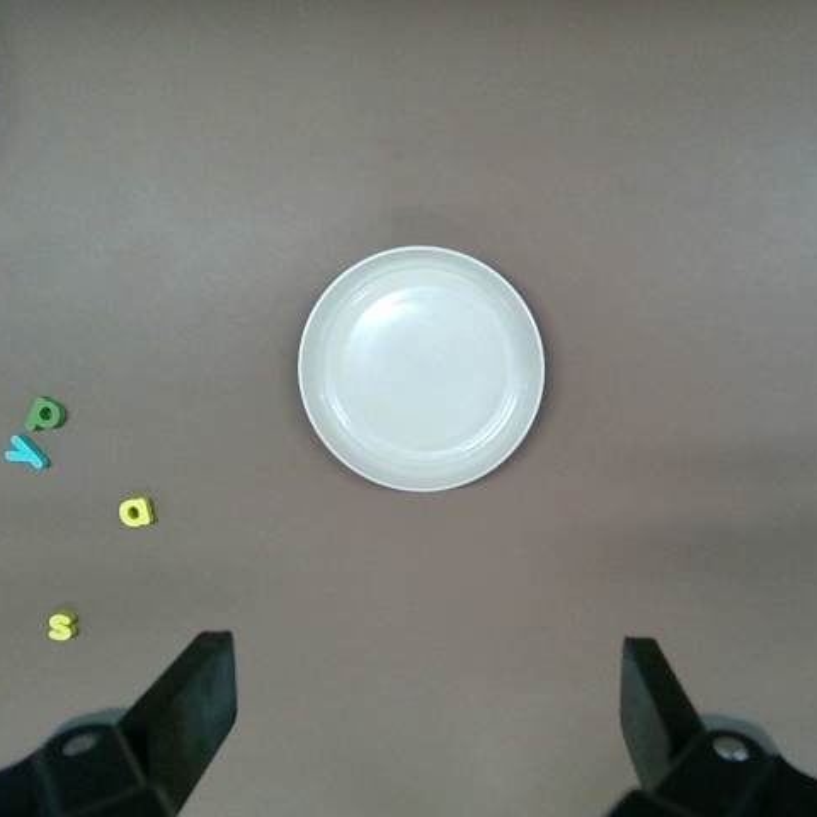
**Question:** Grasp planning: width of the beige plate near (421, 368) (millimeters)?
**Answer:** My estimate is 201 mm.

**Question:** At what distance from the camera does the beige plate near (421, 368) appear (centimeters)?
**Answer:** Approximately 55.3 cm.

